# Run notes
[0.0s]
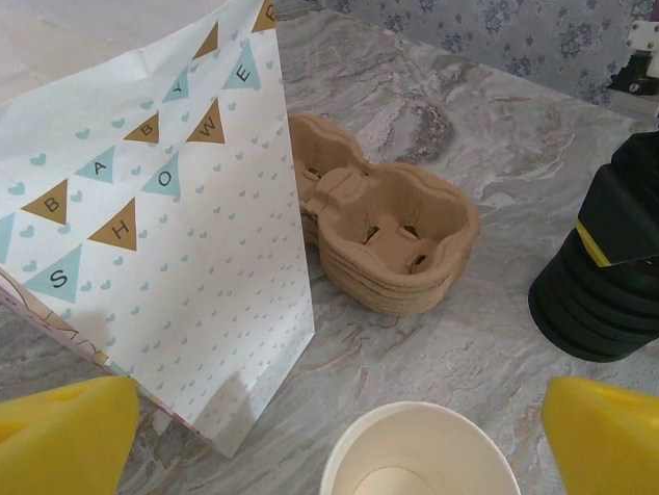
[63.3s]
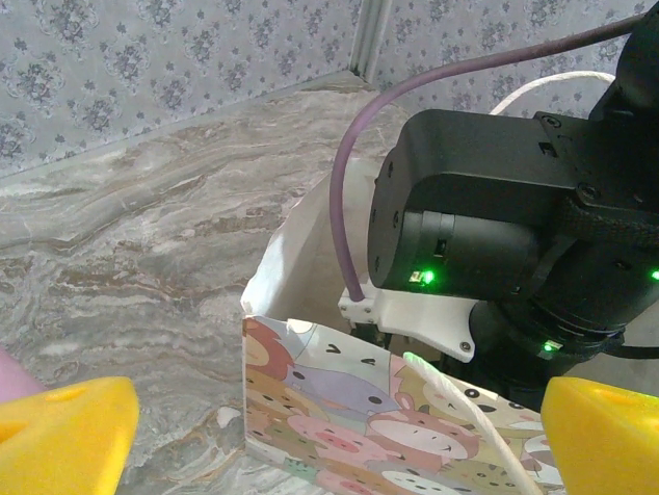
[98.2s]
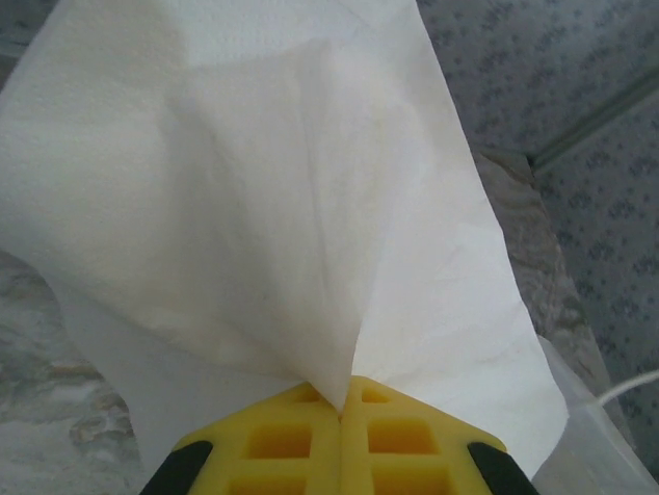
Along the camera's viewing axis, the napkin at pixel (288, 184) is 8.6 centimetres out.
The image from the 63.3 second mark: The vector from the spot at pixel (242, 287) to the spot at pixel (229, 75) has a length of 40.4 centimetres.
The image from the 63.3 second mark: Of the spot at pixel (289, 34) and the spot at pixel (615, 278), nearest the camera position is the spot at pixel (615, 278).
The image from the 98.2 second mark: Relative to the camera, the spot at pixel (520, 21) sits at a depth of 58.6 centimetres.
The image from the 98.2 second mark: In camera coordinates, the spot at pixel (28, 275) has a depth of 40.2 centimetres.
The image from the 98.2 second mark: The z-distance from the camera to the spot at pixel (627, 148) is 77.2 centimetres.
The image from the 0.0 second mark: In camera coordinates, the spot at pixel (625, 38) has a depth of 51.0 centimetres.
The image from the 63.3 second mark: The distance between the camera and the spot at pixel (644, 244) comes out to 13.5 centimetres.
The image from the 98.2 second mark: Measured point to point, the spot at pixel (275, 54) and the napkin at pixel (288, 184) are 3.1 centimetres apart.
